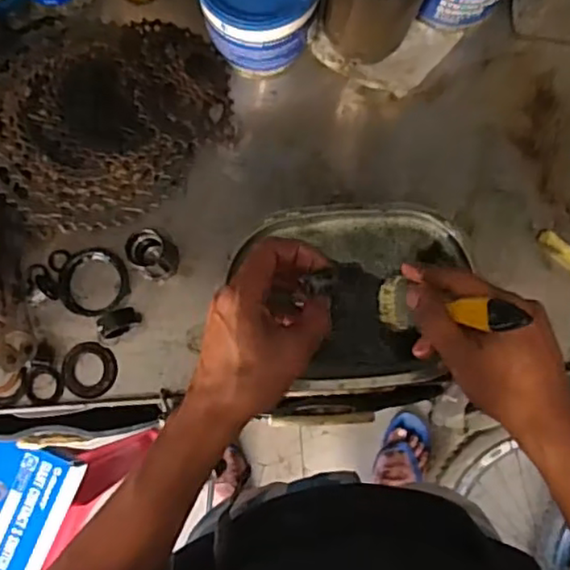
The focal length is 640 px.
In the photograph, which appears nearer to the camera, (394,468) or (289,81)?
(289,81)

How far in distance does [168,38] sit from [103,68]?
6.6cm

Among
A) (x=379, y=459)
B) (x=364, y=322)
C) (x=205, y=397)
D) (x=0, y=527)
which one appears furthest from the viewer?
(x=379, y=459)

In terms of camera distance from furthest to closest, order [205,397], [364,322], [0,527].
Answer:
[0,527] > [364,322] > [205,397]

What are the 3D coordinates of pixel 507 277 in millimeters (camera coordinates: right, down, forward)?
(194, -6, 570)

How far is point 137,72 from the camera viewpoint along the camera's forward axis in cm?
56.9

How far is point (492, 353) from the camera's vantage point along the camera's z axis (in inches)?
17.45

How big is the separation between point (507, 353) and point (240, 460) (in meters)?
0.966

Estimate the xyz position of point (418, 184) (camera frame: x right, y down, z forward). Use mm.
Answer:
(121, -90, 590)

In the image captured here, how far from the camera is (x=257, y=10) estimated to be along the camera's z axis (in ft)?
1.696

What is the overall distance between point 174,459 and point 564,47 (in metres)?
0.503

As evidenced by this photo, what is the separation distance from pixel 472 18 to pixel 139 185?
33.1 centimetres

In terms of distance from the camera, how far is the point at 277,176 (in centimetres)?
59.7

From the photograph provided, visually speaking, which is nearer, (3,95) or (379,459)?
(3,95)

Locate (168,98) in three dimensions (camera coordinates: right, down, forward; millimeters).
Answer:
(-104, -165, 577)

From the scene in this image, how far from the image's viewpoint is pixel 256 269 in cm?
43.6

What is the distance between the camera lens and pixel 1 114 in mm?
566

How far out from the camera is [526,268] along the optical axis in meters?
0.571

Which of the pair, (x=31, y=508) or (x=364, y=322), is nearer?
(x=364, y=322)

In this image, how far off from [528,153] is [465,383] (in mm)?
247

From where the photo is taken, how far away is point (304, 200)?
594 mm

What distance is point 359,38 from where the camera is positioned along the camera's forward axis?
1.808 feet

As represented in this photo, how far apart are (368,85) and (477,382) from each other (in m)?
0.291
